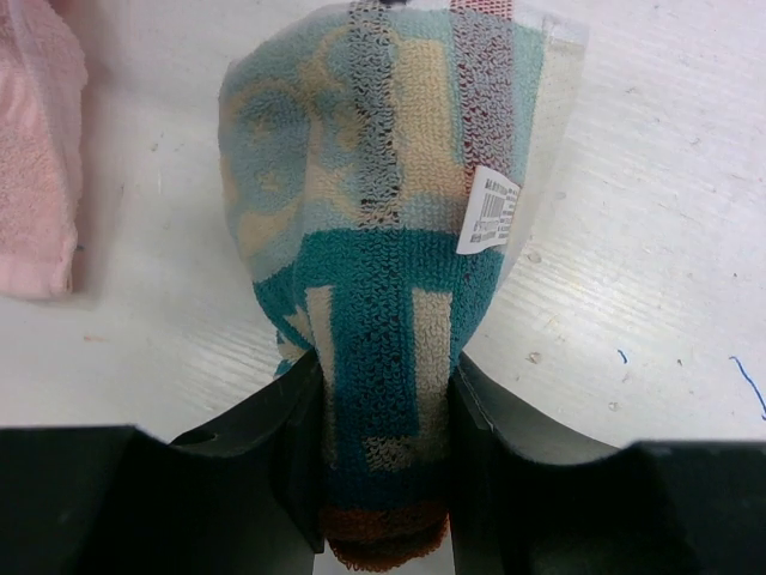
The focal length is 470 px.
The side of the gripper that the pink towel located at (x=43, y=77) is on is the left.
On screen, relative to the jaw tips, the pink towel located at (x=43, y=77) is higher.
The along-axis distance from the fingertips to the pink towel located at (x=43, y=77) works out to 7.7 cm.
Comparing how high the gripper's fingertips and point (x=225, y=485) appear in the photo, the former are higher.
